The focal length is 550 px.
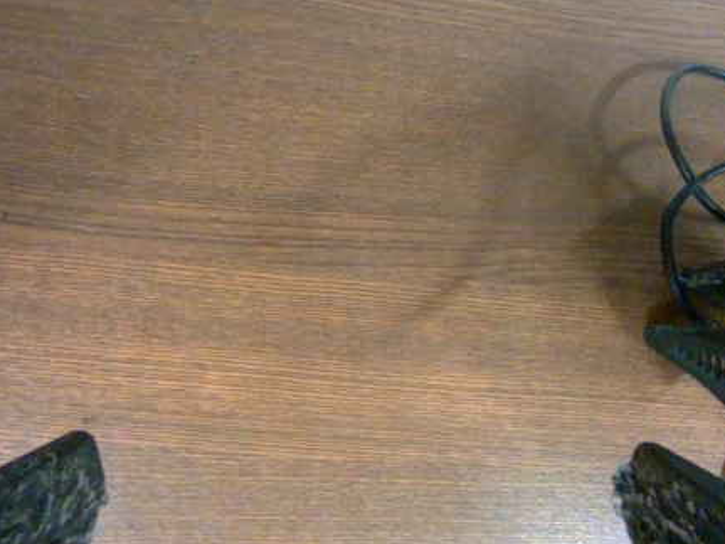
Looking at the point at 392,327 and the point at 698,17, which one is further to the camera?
the point at 698,17

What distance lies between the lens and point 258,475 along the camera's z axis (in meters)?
0.277

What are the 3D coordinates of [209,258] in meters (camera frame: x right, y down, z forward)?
(-0.084, -0.007, 0.302)

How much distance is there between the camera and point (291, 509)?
27.5cm

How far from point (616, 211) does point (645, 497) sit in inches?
10.93

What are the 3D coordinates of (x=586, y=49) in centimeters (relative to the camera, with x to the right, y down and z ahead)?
(15.0, -14.9, 36.1)

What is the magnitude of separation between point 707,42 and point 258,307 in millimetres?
355

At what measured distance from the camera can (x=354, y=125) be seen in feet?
1.086

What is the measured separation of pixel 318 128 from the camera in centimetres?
32.8

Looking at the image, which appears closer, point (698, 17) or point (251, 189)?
point (251, 189)

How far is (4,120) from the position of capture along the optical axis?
0.311 meters

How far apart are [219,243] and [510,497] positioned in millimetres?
208

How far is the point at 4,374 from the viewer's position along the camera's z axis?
278 mm

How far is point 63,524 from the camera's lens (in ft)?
0.273

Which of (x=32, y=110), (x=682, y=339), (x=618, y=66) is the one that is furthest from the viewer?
(x=618, y=66)

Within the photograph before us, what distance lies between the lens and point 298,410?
11.29 inches

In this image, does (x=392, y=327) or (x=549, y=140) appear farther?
(x=549, y=140)

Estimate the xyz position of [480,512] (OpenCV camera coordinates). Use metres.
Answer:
(0.062, 0.126, 0.283)

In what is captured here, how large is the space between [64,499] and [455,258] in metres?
0.256

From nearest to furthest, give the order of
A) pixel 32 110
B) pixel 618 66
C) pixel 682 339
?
pixel 682 339 → pixel 32 110 → pixel 618 66

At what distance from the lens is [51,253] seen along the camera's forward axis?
0.967 ft

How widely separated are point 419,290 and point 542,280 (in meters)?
0.074

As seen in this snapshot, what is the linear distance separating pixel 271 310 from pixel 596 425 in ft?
0.624
